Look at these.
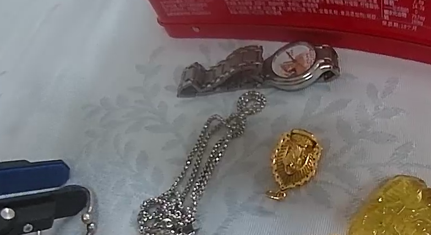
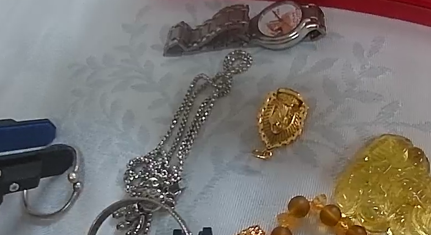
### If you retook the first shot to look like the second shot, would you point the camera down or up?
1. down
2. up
1

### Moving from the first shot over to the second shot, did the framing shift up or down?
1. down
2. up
1

